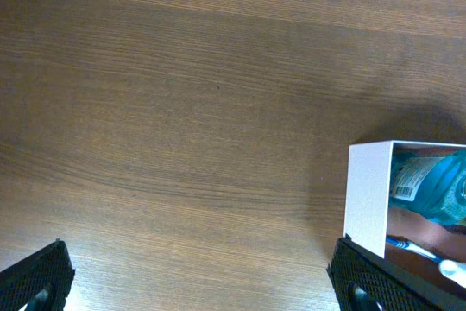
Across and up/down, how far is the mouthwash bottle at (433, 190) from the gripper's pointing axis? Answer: It's 22.3 cm to the right and 7.6 cm down.
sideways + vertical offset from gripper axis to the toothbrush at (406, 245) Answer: The sideways and vertical offset from the gripper's axis to the toothbrush at (406, 245) is 27.5 cm to the right and 20.2 cm down.
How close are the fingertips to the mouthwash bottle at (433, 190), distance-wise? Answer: The gap is 28.3 cm.
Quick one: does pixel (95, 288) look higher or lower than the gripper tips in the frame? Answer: Pixel (95, 288) is lower in the frame.
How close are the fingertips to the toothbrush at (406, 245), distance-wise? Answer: The gap is 40.3 cm.
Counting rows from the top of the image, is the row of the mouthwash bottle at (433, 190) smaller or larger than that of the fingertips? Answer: The row number is smaller for the mouthwash bottle at (433, 190).
